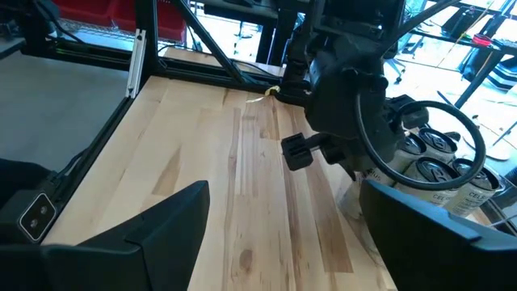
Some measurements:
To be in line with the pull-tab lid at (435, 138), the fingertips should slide 202 mm to the right.
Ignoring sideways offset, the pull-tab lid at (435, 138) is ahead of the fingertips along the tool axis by 212 mm.
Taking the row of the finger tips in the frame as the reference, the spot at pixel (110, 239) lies below it.
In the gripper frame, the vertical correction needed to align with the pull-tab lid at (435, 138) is 49 mm down.
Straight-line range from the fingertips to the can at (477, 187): 270 mm.
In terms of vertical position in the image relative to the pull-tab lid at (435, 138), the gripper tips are further down.
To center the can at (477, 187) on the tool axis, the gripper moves 213 mm to the right and 80 mm down.
